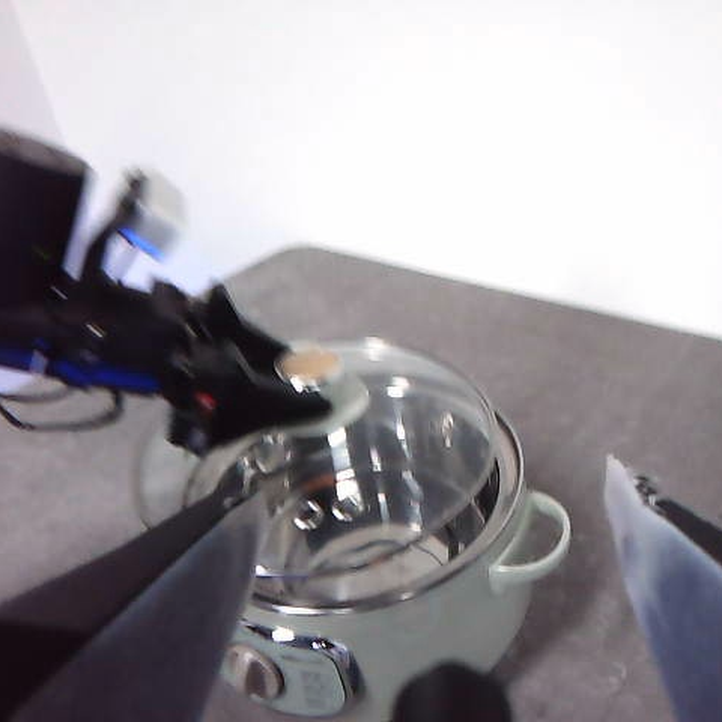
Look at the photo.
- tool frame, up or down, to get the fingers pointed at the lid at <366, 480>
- Down.
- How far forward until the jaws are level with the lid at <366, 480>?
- About 0.371 meters.
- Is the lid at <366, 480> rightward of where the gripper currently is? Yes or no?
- No.
